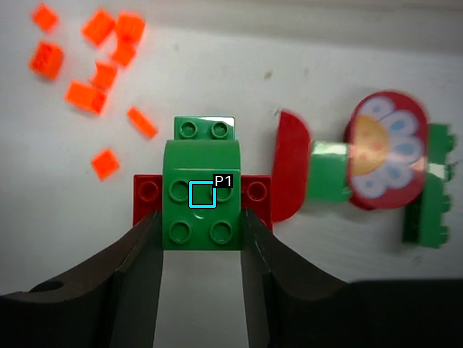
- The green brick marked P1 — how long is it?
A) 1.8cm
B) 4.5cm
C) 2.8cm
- B
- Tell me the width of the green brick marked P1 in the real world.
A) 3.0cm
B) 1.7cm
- A
